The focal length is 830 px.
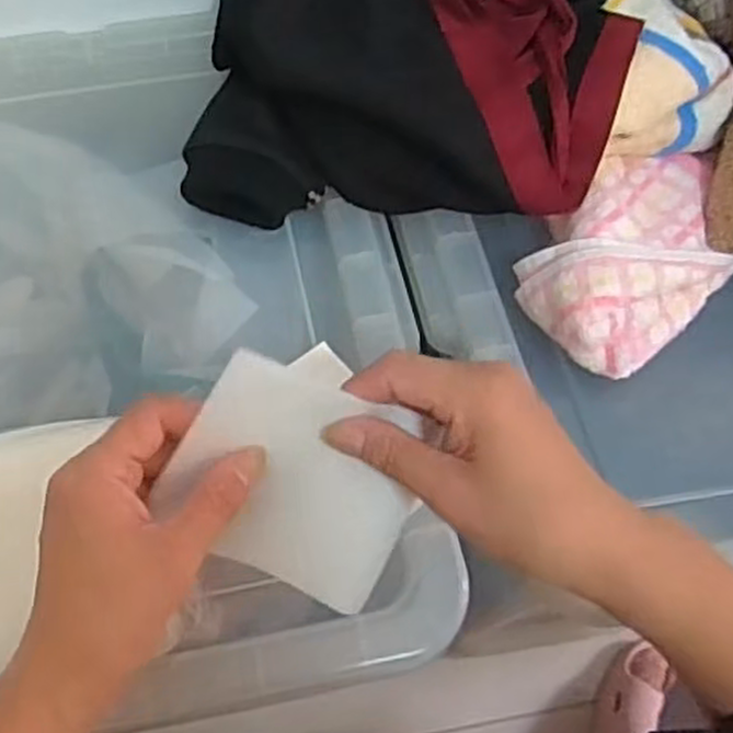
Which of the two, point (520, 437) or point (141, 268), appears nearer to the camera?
point (520, 437)

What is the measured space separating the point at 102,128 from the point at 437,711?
0.586m

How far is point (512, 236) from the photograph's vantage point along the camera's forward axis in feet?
1.851

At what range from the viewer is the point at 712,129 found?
54.4 centimetres

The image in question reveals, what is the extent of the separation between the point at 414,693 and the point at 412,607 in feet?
1.260

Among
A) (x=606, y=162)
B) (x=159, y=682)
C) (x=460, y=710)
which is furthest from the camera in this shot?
(x=460, y=710)

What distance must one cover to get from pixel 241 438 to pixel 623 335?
0.251 metres

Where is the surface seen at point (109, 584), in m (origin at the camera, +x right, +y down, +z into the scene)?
(-0.097, 0.081, 0.312)

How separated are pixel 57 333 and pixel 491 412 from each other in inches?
12.54

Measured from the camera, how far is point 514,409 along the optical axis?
339mm

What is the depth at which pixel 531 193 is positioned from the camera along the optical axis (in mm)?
497

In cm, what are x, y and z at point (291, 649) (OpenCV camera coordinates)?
(-4.0, 14.5, 44.9)

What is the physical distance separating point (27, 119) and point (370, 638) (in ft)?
1.407

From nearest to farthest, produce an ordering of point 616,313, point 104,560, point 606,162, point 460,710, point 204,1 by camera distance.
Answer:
point 104,560 < point 616,313 < point 606,162 < point 204,1 < point 460,710

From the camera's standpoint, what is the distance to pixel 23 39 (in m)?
0.586

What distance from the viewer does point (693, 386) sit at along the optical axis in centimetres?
75.6

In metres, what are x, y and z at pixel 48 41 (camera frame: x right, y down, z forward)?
(-0.243, -0.249, 0.589)

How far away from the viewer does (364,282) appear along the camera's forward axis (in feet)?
1.774

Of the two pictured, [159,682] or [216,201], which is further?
[216,201]

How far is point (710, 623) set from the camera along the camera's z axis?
1.066ft

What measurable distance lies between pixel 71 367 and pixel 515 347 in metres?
0.278

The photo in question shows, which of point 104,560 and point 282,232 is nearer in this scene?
point 104,560

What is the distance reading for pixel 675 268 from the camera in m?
0.503
